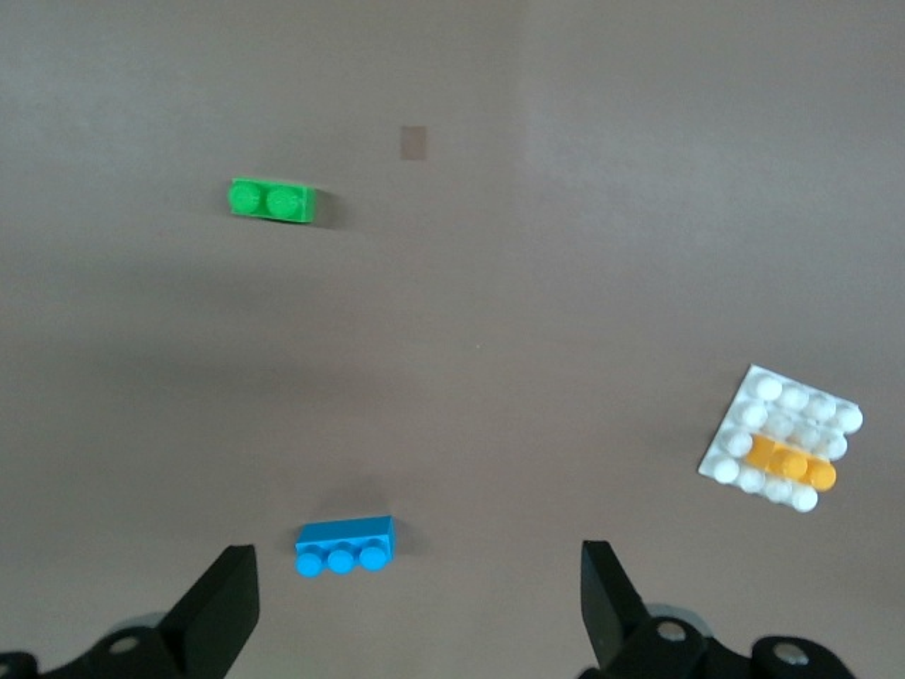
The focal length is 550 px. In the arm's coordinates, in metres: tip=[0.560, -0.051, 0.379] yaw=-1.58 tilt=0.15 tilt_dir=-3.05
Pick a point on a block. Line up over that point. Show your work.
Block: pixel (337, 545)
Going straight down, the gripper lands at: (439, 316)
Gap right in the image ≈ -0.109 m
Gap up in the image ≈ -0.220 m
Image right, in the arm's axes = (cos(yaw), sin(yaw)) = (cos(-1.58), sin(-1.58)) = (-0.009, -1.000)
Image up, in the arm's axes = (-sin(yaw), cos(yaw)) = (1.000, -0.009)
Move = gap right * image right + gap up * image up = -0.109 * (-0.009, -1.000) + (-0.220) * (1.000, -0.009) = (-0.219, 0.111) m
Target = tip + move = (0.560, -0.051) + (-0.219, 0.111) = (0.341, 0.060) m
Distance to move = sqrt((-0.219)^2 + 0.111^2) = 0.246 m
Lined up to begin with (within 0.02 m)? 0.246 >= 0.02, so no
